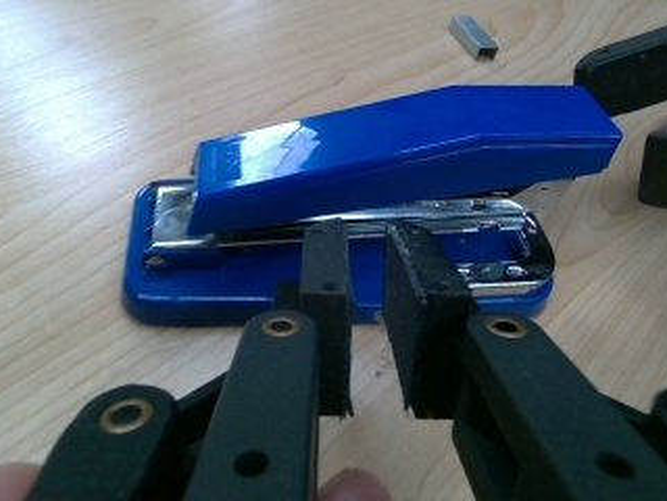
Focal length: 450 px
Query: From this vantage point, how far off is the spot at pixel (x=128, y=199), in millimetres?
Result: Approx. 153 mm.
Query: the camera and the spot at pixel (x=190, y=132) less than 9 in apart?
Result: Yes.
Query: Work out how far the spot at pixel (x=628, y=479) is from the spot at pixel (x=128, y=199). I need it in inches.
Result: Approx. 6.0 in.
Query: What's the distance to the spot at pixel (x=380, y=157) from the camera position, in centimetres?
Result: Approx. 10.9 cm.
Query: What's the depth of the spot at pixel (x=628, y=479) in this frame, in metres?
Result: Approx. 0.045 m.
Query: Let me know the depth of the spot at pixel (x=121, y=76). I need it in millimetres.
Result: Approx. 196 mm.
